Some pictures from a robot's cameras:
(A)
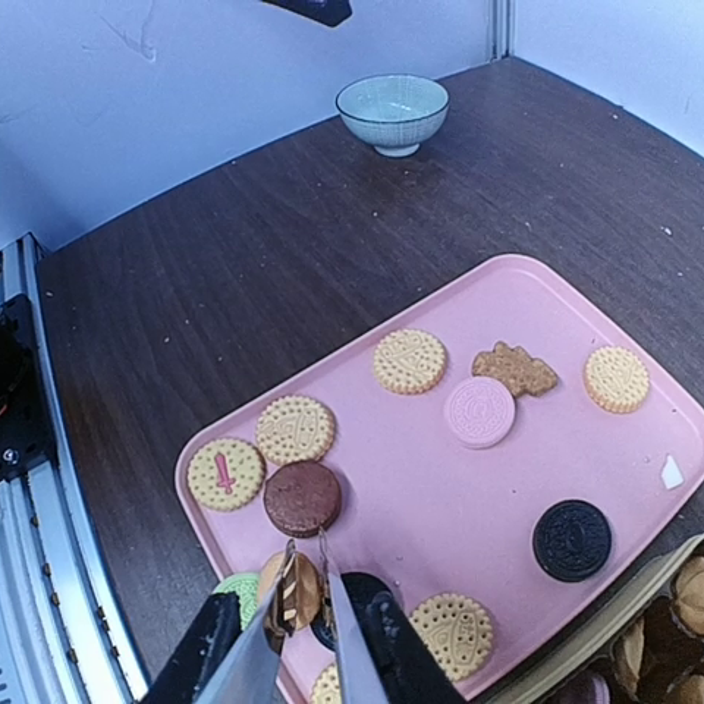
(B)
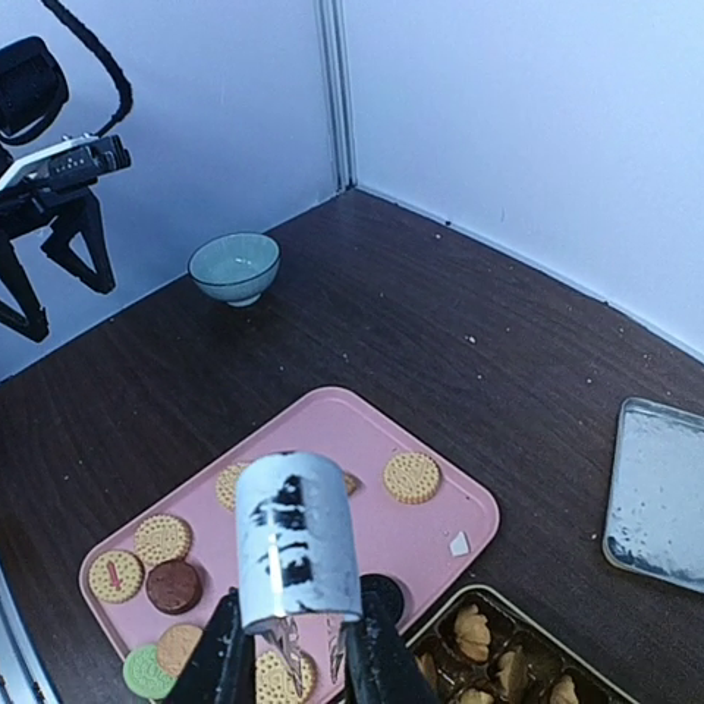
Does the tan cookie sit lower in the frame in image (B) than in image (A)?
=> yes
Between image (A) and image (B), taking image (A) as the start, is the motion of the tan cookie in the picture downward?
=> yes
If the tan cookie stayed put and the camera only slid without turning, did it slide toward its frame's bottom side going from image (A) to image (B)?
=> no
